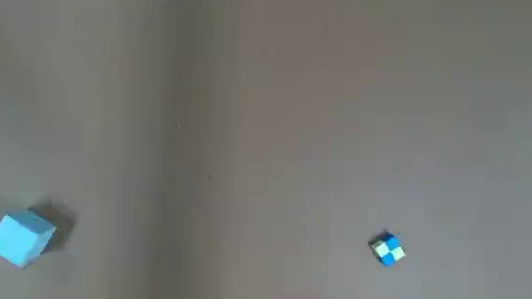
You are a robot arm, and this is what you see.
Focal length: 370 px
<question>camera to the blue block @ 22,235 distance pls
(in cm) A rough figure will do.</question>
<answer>57</answer>
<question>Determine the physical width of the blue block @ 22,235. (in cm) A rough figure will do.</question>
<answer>7</answer>
